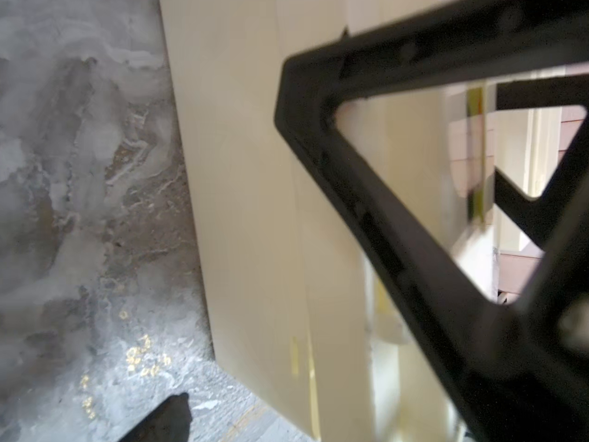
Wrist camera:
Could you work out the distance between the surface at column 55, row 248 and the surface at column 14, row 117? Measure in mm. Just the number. 37
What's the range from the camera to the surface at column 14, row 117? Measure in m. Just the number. 0.104
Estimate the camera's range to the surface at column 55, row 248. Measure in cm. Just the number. 11.2
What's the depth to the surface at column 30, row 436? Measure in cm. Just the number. 11.0
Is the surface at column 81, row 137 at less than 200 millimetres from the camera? yes
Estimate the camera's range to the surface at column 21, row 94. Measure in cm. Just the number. 10.5
